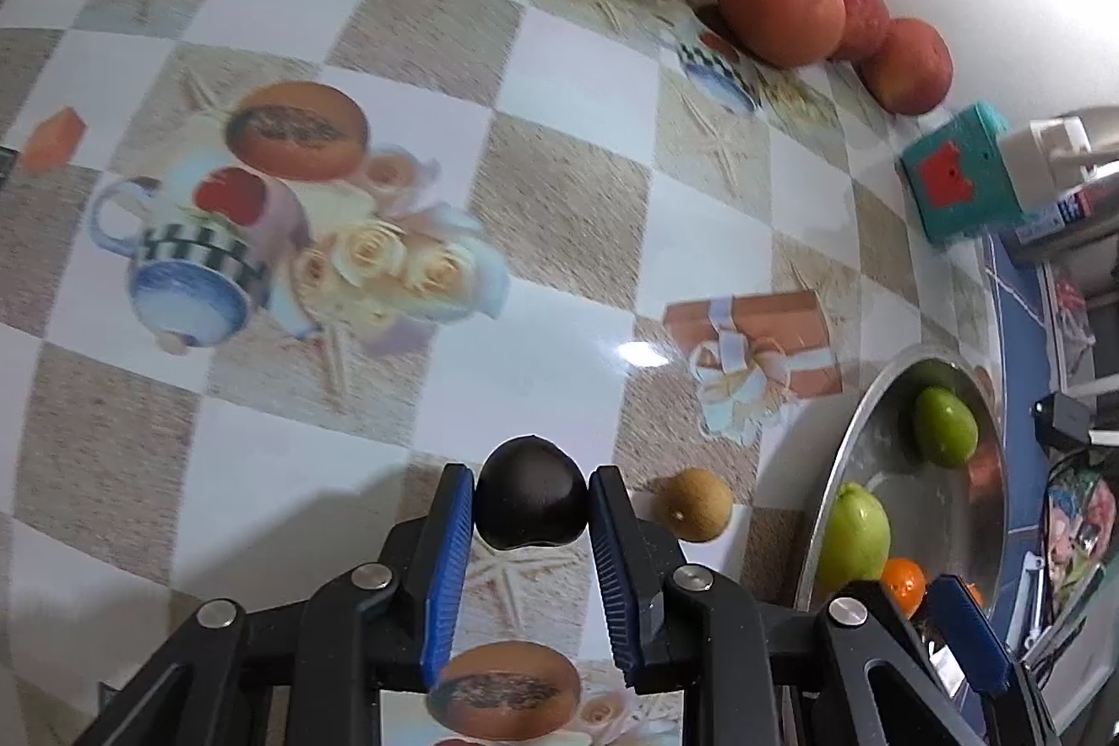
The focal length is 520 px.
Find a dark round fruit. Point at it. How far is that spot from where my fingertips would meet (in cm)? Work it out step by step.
Where the fingertips would meet: pixel (523, 477), depth ≈ 13.1 cm
Dark round fruit: pixel (532, 503), depth ≈ 11.4 cm
Forward = object depth − fingertip depth = 11.4 − 13.1 = -1.7 cm
Right of the fingertips ≈ 0.2 cm
Down from the fingertips ≈ 0.2 cm
Distance = √(forward² + right² + down²) = √((-1.7)² + 0.2² + 0.2²) = 1.7 cm
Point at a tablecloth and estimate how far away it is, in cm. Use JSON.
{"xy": [557, 120], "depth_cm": 18.5}
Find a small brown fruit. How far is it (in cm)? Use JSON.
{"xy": [697, 503], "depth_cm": 15.2}
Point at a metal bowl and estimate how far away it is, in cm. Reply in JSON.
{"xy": [835, 473], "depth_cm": 16.0}
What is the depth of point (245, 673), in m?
0.06
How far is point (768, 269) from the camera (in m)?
0.21
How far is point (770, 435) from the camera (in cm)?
19.2
